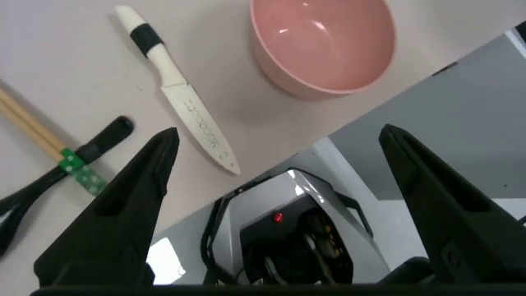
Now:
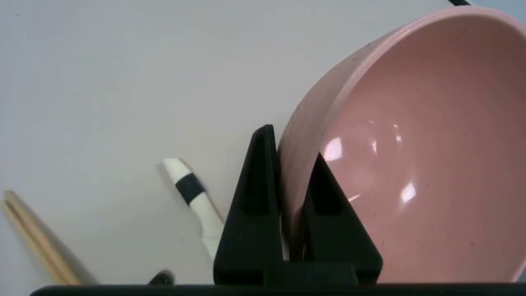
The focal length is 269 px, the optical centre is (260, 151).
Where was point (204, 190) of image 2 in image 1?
[161, 41]
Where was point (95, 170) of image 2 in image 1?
[31, 13]
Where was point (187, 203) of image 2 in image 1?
[144, 53]
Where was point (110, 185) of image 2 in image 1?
[53, 31]
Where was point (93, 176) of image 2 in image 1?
[30, 19]
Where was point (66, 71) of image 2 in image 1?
out of view
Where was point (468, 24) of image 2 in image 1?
out of view
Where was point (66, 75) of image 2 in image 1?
out of view
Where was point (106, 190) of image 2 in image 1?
[49, 35]
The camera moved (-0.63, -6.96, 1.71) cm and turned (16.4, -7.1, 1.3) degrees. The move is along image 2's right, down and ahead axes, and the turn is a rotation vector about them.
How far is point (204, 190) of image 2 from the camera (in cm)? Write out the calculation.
Same point in image 1: (161, 41)
Lens distortion: small
With the camera's turn undone = (161, 41) rotated by (-16.4, 7.1, -1.3) degrees = (201, 127)
Parallax in y = 127 - 190 = -63 px
Pixels from centre = 127 - 151 = -24 px
Depth = (focal length * move down - pixels from centre * move ahead) / parallax = (269 * (-6.96) - (-24) * 1.71) / (-63) = (-1872.24 - (-41.04)) / (-63) = -1831.2 / (-63) = 29.1 cm
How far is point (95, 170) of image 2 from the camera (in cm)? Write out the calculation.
Same point in image 1: (31, 13)
Lens distortion: small
With the camera's turn undone = (31, 13) rotated by (-16.4, 7.1, -1.3) degrees = (98, 111)
Parallax in y = 111 - 170 = -59 px
Pixels from centre = 111 - 151 = -40 px
Depth = (focal length * move down - pixels from centre * move ahead) / parallax = (269 * (-6.96) - (-40) * 1.71) / (-59) = (-1872.24 - (-68.4)) / (-59) = -1803.84 / (-59) = 30.6 cm
